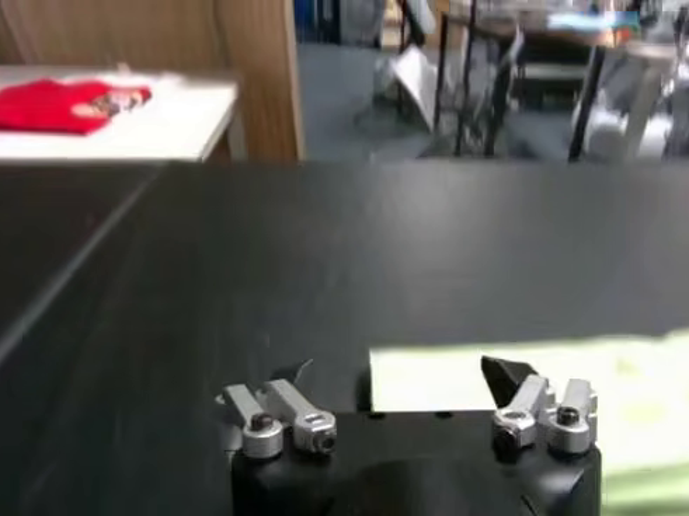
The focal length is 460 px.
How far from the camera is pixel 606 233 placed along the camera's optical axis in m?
0.475

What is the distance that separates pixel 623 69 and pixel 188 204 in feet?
12.244

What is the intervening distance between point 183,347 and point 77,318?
0.096 meters

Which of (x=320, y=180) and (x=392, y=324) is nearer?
(x=392, y=324)

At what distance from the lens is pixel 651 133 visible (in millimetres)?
2548

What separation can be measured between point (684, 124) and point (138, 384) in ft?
12.086

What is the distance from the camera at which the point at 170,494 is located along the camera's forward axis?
0.826 ft

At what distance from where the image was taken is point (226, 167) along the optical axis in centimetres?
62.0

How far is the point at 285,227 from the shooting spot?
491mm

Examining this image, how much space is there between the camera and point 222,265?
43.5cm

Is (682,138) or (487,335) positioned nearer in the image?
(487,335)

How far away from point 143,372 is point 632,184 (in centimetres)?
59.8

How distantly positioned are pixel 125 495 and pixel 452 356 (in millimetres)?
207

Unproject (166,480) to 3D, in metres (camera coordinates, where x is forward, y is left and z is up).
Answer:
(0.258, 0.096, -0.121)

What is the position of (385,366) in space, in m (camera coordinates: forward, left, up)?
(0.307, -0.028, -0.073)

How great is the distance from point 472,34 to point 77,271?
223.7cm

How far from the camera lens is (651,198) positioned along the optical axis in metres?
0.540

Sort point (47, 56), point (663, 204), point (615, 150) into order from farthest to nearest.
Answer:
point (615, 150)
point (47, 56)
point (663, 204)

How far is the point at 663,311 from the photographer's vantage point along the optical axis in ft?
1.204

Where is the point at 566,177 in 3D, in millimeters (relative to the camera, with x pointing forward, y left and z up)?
(591, -296, 108)

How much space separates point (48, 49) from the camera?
124.8 centimetres

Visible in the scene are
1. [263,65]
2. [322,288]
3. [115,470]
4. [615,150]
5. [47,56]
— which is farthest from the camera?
[615,150]

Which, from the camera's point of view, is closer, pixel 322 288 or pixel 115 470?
pixel 115 470
